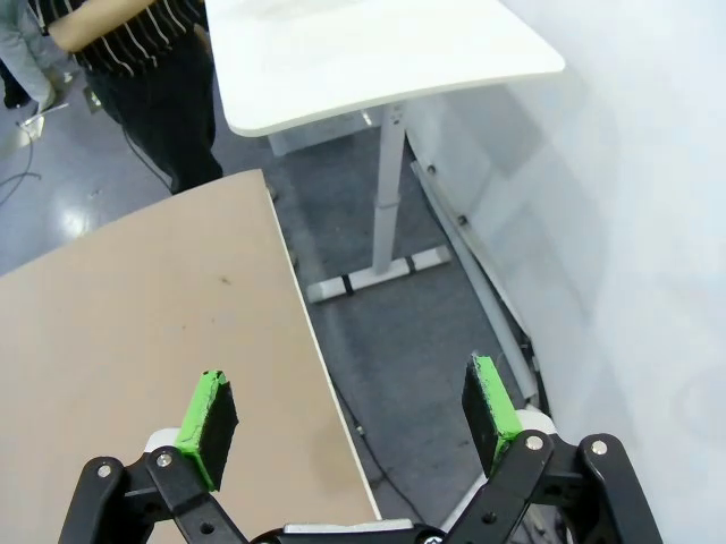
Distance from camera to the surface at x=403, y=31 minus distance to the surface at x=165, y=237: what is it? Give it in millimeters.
around 188 millimeters
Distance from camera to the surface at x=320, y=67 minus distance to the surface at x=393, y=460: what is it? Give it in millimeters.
around -631 millimeters
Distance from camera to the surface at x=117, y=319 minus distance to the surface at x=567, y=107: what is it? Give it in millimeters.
around -353 millimeters
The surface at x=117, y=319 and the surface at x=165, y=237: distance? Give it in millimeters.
around 116 millimeters
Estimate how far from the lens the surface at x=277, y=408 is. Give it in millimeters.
around 380 millimeters
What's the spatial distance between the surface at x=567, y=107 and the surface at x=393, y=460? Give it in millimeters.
around 1120 millimeters
